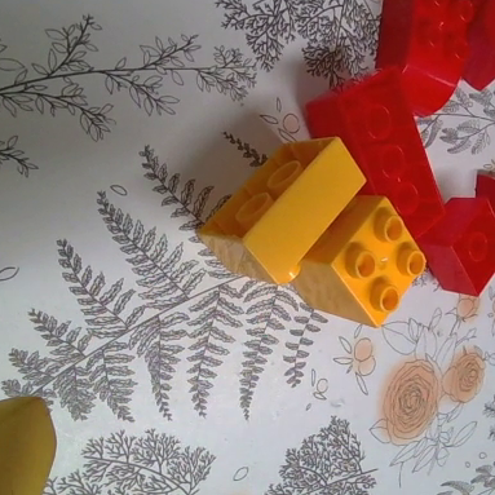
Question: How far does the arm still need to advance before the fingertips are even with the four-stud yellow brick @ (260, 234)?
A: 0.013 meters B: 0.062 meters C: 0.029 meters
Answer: B

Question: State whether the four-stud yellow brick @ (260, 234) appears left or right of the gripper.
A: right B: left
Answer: B

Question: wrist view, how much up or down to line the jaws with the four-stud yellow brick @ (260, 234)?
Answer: up 0.007 meters

